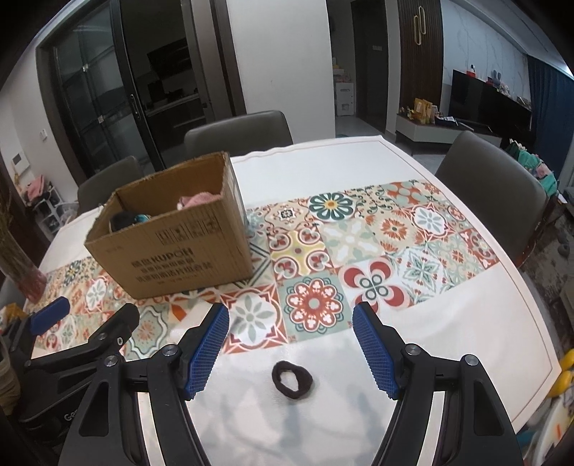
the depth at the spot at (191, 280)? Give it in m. About 0.312 metres.
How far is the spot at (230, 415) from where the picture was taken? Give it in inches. About 8.1 inches.
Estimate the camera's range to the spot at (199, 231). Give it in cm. About 24.5 centimetres.
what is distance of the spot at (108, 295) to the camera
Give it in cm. About 34.2 centimetres.
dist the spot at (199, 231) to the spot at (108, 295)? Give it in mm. About 314 millimetres.
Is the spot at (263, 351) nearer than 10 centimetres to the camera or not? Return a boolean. False
